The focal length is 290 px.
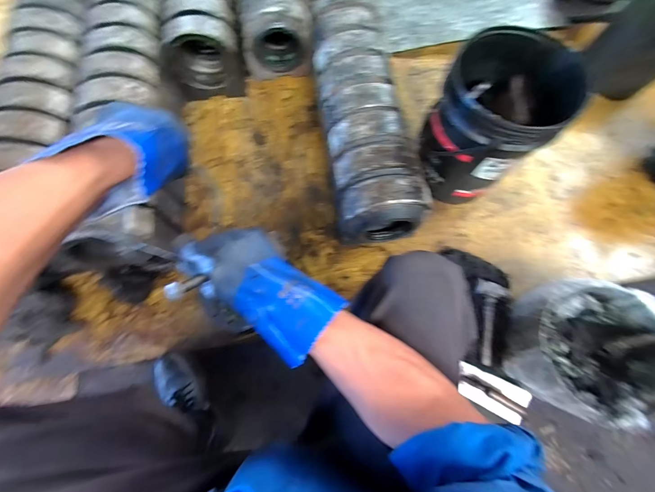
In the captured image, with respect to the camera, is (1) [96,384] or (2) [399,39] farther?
(2) [399,39]

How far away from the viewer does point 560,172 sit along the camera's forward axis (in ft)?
3.883

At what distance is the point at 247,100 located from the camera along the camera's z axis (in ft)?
3.628

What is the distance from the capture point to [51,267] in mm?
817

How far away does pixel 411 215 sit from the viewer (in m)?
0.732

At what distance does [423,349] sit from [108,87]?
3.323 feet

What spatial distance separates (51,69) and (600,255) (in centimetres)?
179.1

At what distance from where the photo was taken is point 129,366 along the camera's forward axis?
0.768m

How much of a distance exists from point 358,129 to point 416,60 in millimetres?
691

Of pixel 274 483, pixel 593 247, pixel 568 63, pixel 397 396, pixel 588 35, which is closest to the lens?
pixel 397 396

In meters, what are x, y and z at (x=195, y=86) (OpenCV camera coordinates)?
(-0.482, -0.581, 1.059)

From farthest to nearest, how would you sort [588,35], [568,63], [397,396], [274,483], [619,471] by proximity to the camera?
[588,35]
[619,471]
[568,63]
[274,483]
[397,396]

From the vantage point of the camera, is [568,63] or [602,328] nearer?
[568,63]

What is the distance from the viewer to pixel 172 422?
589 millimetres

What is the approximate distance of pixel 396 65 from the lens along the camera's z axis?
118.8 centimetres

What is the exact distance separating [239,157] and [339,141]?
0.401 meters

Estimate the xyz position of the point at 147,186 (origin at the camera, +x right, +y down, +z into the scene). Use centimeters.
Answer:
(-15.2, -5.1, 24.6)

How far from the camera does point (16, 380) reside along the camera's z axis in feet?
2.554

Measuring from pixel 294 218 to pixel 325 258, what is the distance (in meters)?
0.172

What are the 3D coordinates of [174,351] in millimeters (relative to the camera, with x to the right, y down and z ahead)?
(-405, 279, 768)

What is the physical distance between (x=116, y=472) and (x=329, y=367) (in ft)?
1.095

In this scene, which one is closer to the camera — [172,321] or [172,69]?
[172,321]

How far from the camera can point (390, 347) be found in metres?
0.317
